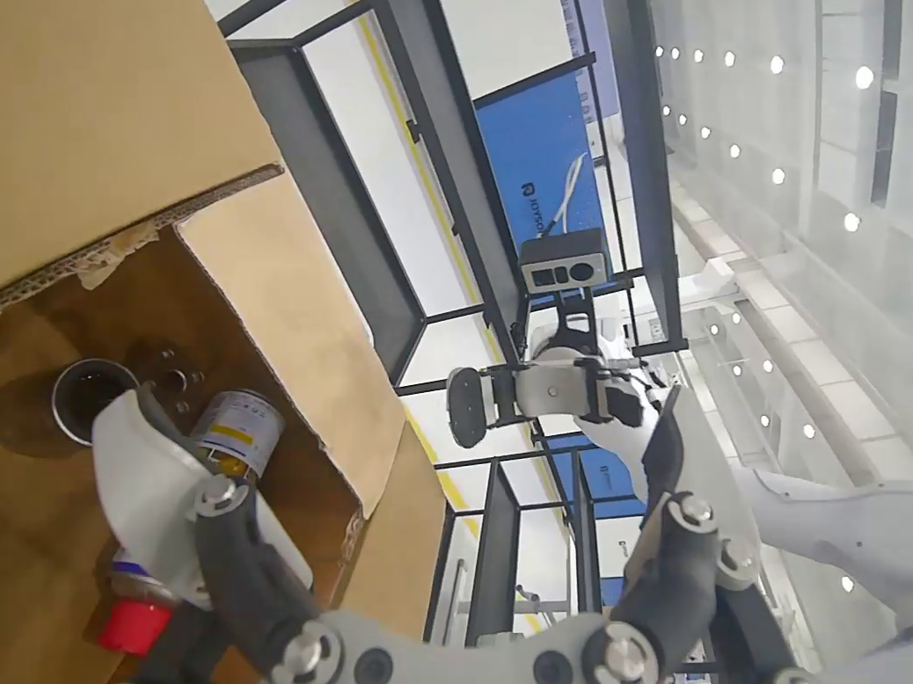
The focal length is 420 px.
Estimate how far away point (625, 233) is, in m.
3.106
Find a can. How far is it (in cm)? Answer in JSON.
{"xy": [237, 433], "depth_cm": 32.6}
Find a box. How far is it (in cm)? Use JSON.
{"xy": [60, 77], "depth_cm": 15.0}
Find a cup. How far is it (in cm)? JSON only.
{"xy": [91, 397], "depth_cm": 23.4}
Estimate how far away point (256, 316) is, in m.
0.231
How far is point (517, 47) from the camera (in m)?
2.333
